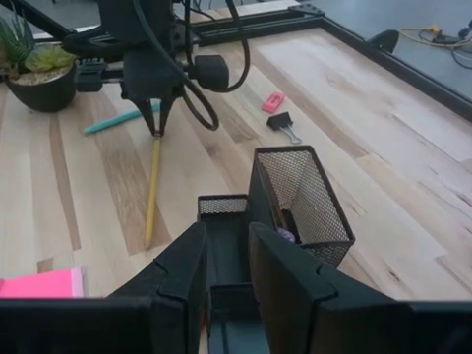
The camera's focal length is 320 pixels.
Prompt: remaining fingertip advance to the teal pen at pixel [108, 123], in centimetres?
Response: 36.3 cm

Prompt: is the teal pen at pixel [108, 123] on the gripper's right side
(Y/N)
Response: N

